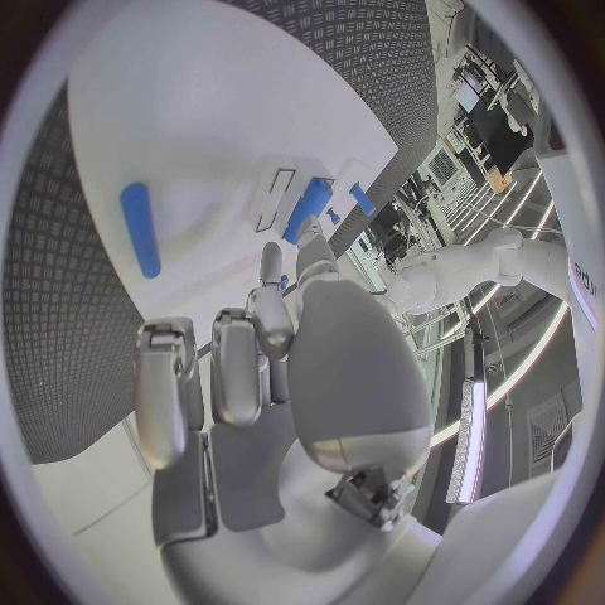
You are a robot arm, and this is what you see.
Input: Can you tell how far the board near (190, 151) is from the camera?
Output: 2.6 inches
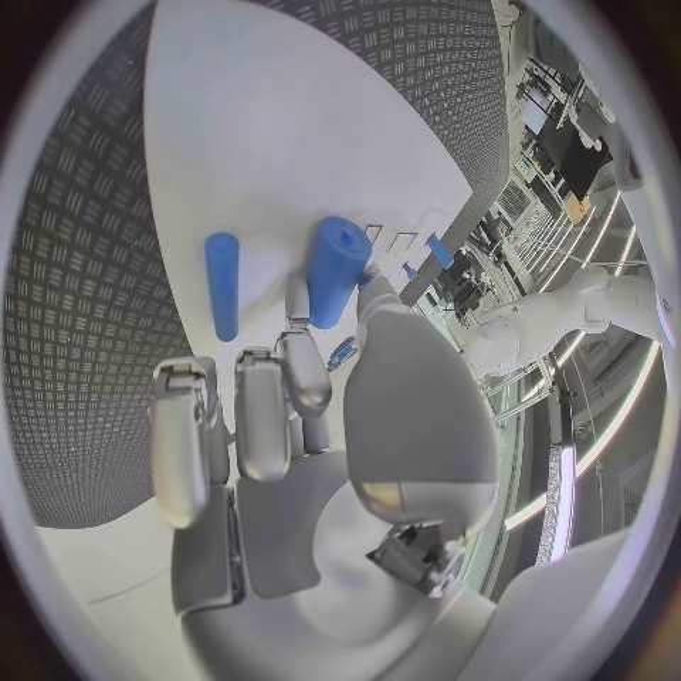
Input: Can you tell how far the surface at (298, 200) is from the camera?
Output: 3.3 inches
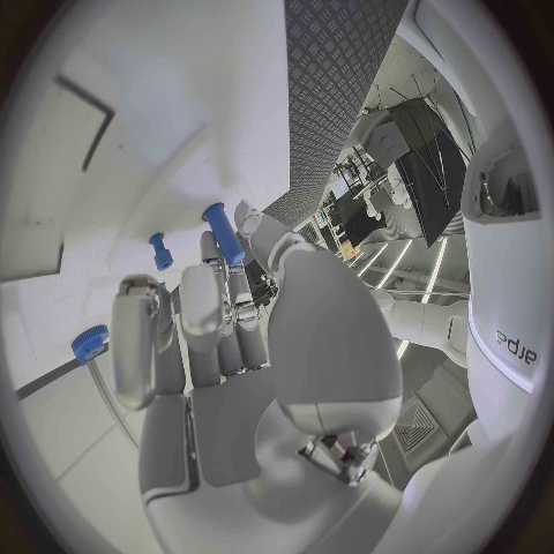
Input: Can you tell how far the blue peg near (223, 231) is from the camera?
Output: 4.7 inches
